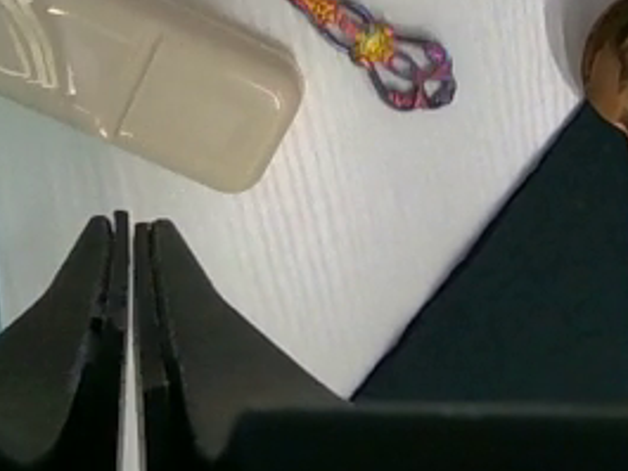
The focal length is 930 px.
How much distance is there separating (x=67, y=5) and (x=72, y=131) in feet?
0.169

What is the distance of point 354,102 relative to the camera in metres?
0.314

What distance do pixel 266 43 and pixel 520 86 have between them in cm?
8.5

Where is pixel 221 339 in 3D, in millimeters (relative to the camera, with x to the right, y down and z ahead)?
(-10, 10, 96)

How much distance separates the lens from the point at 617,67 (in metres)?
0.300

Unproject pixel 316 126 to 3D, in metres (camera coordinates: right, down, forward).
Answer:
(0.000, -0.037, 0.315)

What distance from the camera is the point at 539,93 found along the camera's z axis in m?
0.321

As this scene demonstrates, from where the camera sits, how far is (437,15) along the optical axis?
0.306 m

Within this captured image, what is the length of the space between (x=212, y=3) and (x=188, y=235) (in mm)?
81

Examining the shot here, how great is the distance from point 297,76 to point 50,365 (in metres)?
0.216

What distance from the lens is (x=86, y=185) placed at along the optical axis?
1.026ft

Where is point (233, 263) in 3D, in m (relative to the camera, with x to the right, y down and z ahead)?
(-0.029, 0.010, 0.331)

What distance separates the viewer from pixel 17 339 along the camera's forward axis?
93 millimetres

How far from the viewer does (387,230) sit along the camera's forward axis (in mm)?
333

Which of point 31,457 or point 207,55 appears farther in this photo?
point 207,55

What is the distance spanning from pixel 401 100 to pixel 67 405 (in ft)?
0.824

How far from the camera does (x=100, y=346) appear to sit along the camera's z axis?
0.093 m

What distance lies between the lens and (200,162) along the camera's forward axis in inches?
11.39

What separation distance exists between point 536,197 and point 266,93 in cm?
10.6
